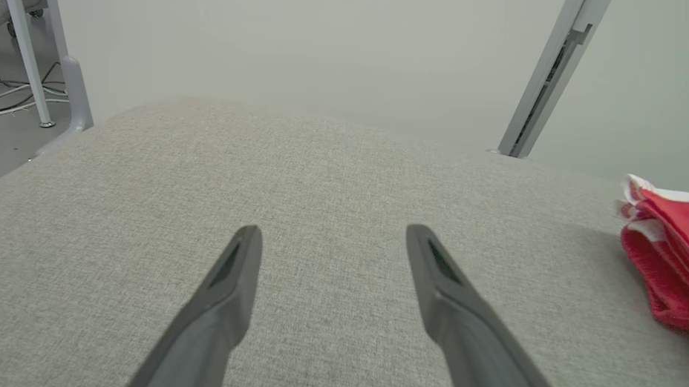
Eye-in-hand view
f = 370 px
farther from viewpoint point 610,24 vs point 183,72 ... point 183,72
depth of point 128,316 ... 7.1 inches
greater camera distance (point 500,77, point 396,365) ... point 500,77
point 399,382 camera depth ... 6.8 inches
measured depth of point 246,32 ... 27.5 inches
